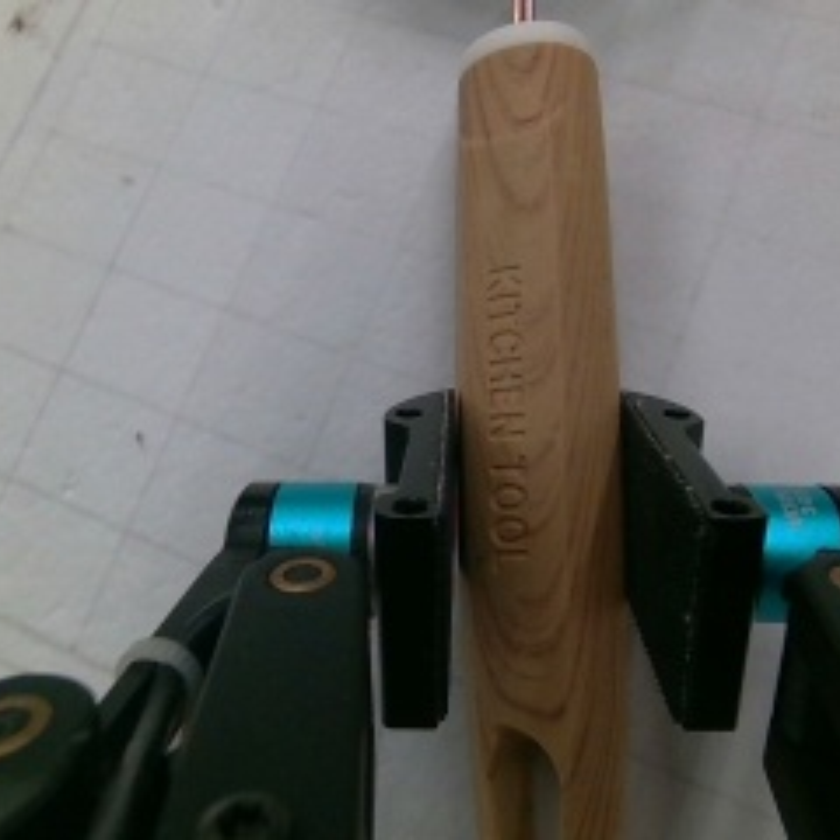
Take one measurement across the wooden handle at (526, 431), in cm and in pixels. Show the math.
Real size ~ 1.8 cm
Opposite edges: (465, 434), (619, 428)
Size in the image = sqrt((619 - 465)**2 + (434 - 428)**2) = 154 px
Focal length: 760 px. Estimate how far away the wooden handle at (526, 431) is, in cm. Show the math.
Distance = focal length * real size / size in the image = 760 * 1.8 / 154 = 8.9 cm
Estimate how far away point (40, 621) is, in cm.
12.0
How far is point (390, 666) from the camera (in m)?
0.076
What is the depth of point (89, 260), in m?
0.134
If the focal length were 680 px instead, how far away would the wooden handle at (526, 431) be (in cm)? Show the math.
Distance = focal length * real size / size in the image = 680 * 1.8 / 154 = 7.9 cm
